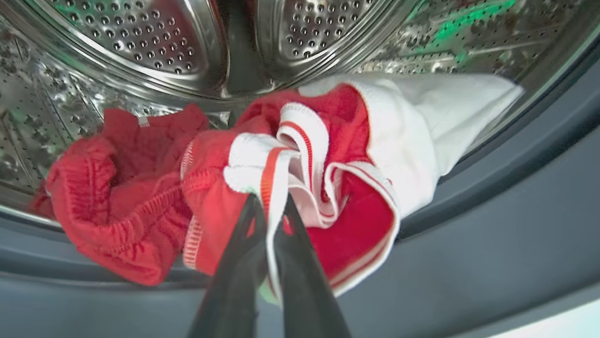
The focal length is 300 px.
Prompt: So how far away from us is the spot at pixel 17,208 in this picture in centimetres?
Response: 13.0 cm

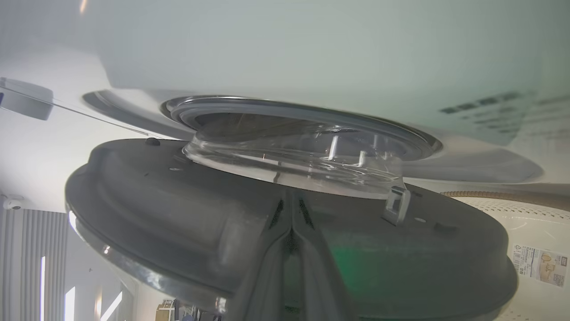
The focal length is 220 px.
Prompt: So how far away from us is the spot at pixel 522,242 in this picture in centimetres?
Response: 38.0 cm

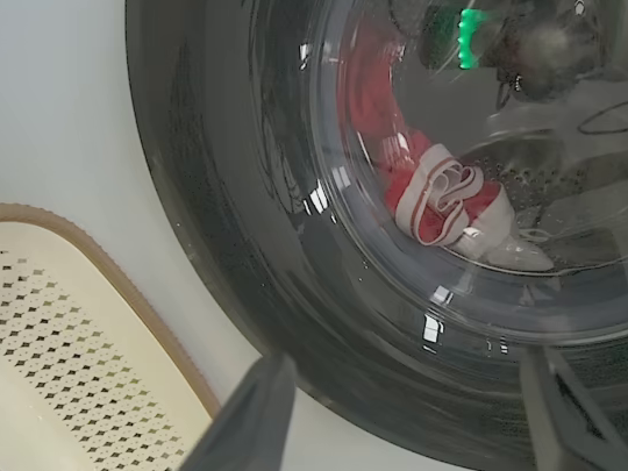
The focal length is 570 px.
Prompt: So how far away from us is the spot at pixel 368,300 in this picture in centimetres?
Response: 37.5 cm

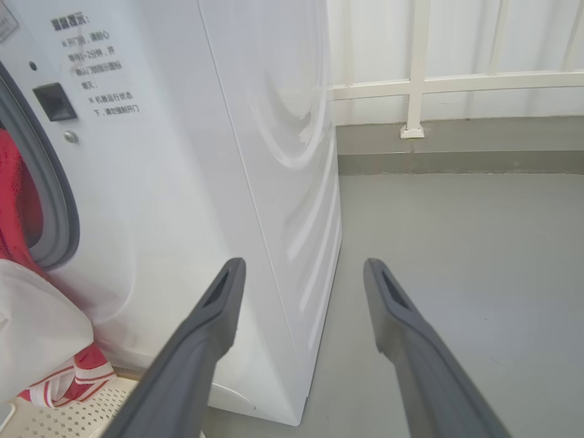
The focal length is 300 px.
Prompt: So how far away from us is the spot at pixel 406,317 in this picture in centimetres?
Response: 7.7 cm

